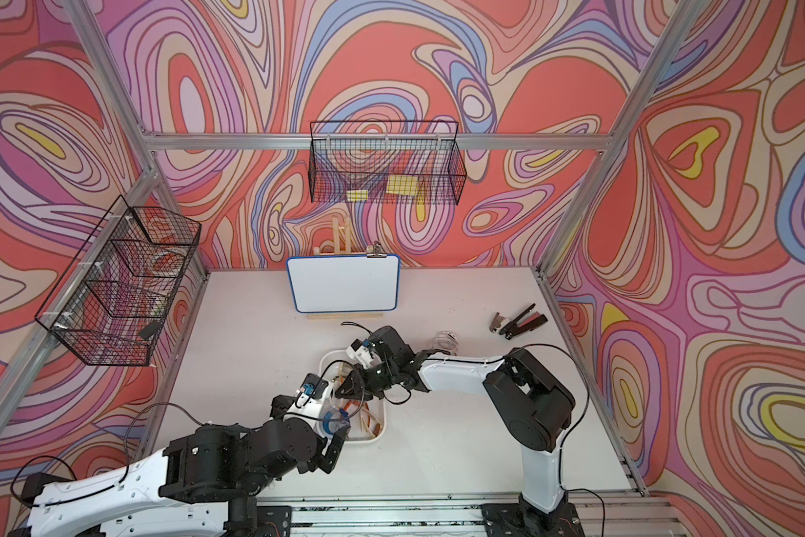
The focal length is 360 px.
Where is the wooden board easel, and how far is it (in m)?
(339, 237), 0.906 m
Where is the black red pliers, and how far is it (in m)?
(510, 328), 1.045 m
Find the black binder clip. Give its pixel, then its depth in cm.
(376, 253), 90.8 cm
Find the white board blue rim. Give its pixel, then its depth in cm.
(318, 284), 98.8 cm
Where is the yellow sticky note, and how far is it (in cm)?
(407, 185), 91.3 cm
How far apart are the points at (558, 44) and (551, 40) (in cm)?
1.8
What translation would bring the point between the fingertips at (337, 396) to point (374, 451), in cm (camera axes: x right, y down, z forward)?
8.9, 12.3, -3.0
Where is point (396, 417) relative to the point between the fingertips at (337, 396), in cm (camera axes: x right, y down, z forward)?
15.0, 6.2, 3.8
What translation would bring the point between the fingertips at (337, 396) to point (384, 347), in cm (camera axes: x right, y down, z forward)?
10.7, -13.5, -12.2
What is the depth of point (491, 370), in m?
0.558
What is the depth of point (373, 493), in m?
0.809
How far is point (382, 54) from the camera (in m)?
0.791
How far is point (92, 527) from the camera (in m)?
0.444
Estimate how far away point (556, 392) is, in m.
0.538
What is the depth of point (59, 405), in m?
0.675
